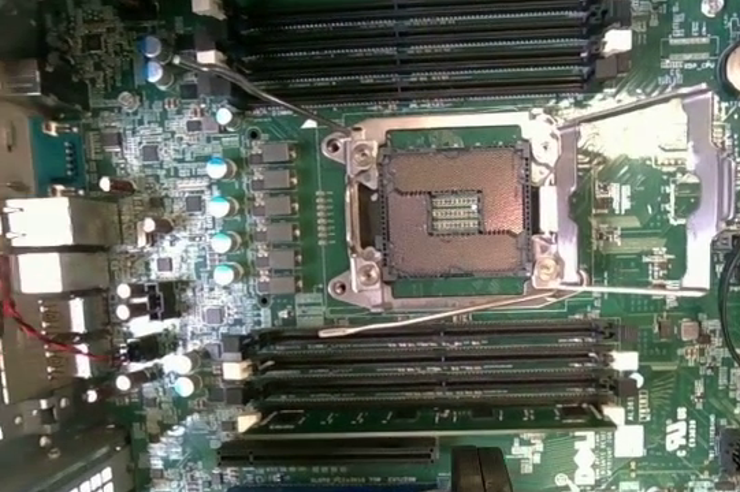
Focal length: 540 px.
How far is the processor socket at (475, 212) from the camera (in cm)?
20.9
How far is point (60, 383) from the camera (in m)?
0.22
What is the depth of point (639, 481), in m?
0.22
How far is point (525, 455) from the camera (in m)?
0.22
